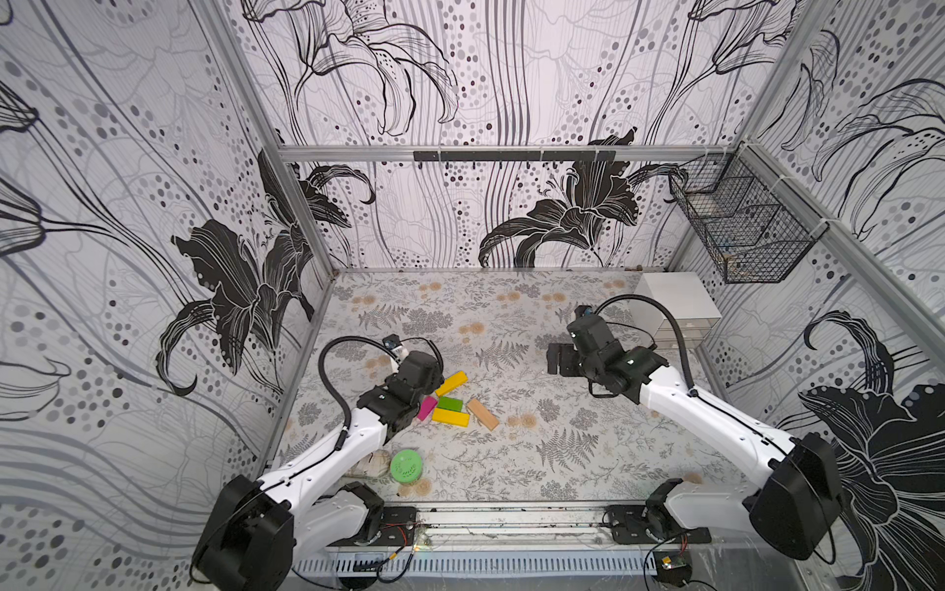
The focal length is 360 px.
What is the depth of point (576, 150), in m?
0.930
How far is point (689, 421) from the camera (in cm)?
50.4
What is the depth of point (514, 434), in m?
0.881
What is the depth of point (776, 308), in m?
0.840
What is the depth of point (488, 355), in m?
1.026
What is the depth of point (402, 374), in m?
0.646
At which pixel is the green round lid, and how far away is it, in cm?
(406, 466), 79.1 cm
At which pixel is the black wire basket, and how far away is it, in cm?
(747, 218), 90.8 cm
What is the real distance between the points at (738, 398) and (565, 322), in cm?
49.3
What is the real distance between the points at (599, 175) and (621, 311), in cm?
41.6
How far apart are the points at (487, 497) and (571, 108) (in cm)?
92.7
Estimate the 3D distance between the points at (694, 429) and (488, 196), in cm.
80.1
